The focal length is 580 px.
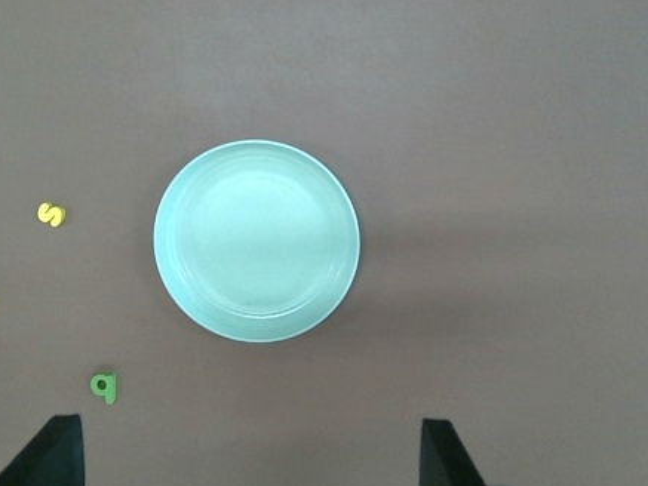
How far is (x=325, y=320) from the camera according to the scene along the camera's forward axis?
588 millimetres

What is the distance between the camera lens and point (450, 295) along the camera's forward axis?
0.58m

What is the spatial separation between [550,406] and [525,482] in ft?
0.29

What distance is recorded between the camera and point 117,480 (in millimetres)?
626

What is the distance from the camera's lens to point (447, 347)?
0.59 meters

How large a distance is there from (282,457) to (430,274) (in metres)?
0.25

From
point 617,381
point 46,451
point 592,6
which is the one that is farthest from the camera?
point 617,381

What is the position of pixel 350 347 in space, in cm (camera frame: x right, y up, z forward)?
(2.7, -10.7, 59.4)

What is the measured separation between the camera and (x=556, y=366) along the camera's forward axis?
0.60 metres

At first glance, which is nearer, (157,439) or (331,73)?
(331,73)

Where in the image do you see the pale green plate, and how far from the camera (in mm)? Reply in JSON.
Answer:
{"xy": [258, 239], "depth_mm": 569}

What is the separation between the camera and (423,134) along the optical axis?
0.55 metres

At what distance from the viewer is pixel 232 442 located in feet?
2.02

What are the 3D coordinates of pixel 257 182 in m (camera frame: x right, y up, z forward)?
(-0.066, 0.059, 0.558)

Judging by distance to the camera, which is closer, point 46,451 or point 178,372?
point 46,451

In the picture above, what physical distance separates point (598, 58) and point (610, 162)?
0.10 m

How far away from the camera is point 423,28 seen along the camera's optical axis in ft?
1.75

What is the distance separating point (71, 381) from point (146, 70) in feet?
1.10
